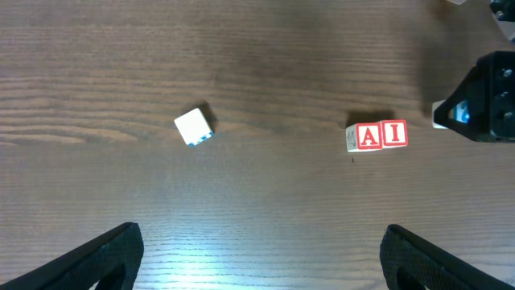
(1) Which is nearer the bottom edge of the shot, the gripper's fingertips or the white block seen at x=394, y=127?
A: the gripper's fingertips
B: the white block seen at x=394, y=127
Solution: A
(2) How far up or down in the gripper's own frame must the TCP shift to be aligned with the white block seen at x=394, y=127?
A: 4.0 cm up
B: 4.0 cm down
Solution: B
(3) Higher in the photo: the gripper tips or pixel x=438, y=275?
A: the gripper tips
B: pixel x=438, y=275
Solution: A
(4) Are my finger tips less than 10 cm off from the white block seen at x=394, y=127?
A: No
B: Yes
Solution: A
